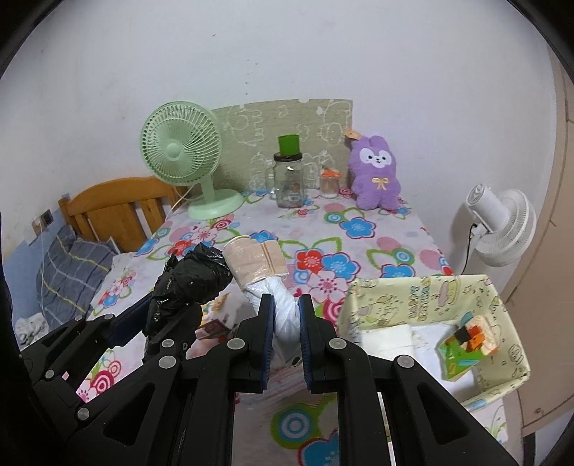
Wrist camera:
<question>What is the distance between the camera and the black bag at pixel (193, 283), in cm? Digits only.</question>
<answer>13.2</answer>
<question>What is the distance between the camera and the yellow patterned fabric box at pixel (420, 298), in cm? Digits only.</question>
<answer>21.7</answer>
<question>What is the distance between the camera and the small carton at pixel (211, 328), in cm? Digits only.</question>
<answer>26.1</answer>
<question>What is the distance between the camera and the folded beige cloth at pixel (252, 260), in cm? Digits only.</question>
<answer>13.8</answer>
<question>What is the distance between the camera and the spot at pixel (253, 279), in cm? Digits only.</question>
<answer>13.2</answer>
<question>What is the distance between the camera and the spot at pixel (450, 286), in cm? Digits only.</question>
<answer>20.6</answer>
